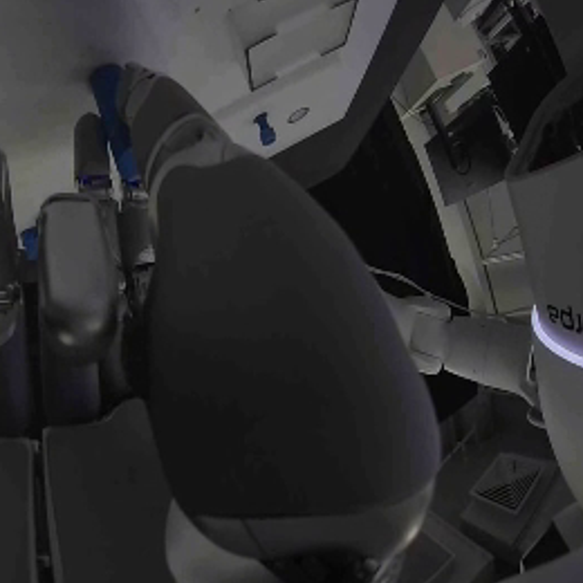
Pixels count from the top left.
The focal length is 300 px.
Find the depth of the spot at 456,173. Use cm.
Approximately 150 cm.
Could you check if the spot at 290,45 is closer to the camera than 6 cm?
No.
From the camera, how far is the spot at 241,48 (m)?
Approximately 0.13 m.
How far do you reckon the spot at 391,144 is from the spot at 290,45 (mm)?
Approximately 1386 mm.
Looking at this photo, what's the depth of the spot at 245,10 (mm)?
Approximately 114 mm.
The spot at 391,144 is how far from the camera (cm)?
Approximately 136 cm.
